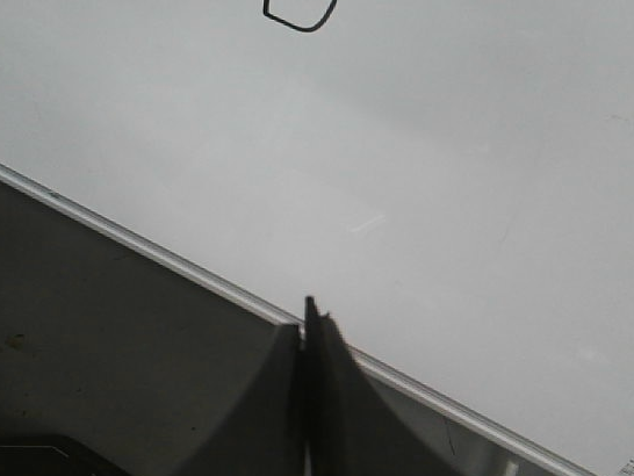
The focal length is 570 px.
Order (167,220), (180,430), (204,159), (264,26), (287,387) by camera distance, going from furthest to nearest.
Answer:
1. (180,430)
2. (167,220)
3. (204,159)
4. (264,26)
5. (287,387)

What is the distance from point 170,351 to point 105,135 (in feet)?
2.598

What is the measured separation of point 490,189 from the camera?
371 millimetres

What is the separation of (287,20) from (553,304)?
0.258 metres

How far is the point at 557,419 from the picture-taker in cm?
43.8

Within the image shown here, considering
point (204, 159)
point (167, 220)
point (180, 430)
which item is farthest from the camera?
point (180, 430)

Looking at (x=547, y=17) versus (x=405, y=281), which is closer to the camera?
(x=547, y=17)

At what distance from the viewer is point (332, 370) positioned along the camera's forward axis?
0.302ft

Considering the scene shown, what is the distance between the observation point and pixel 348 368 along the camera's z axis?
9.3cm

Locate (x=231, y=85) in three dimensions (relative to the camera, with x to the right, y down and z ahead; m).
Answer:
(-0.060, -0.108, 0.399)

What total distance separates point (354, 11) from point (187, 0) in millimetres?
117

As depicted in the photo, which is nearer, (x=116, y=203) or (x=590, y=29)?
(x=590, y=29)

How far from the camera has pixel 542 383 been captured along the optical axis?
16.86 inches

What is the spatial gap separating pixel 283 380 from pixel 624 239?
1.077 feet

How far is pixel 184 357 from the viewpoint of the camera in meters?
1.172

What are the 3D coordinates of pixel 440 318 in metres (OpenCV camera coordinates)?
(0.092, 0.060, 0.433)

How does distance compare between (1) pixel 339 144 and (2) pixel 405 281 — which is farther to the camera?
(2) pixel 405 281

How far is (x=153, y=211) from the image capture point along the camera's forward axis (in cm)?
48.3

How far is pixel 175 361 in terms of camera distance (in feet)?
3.832

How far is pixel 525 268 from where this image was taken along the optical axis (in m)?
0.389

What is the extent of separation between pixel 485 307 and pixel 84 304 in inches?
39.47

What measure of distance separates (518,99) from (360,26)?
0.105 meters

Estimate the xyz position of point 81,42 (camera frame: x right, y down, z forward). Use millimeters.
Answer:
(-177, -148, 422)
